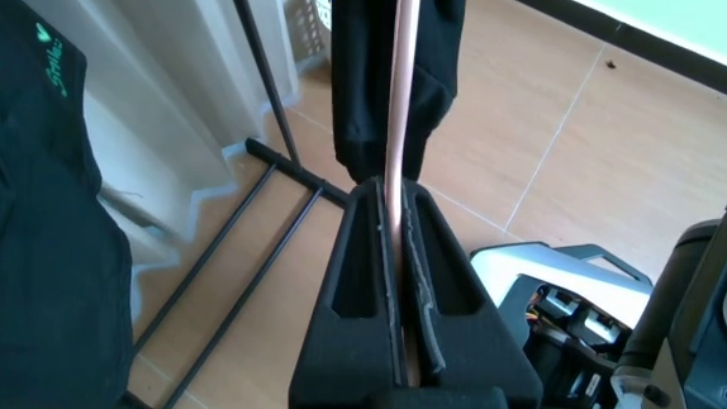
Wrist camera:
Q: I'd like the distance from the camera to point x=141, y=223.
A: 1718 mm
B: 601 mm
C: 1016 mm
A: C
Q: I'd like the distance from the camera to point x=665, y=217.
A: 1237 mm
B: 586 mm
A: A
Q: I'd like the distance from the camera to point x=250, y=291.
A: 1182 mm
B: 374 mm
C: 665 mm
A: A
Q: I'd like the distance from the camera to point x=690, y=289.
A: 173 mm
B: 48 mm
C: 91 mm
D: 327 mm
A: D
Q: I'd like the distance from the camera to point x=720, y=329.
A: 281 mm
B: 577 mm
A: A
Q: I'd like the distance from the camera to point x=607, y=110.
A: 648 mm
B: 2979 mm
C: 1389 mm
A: C
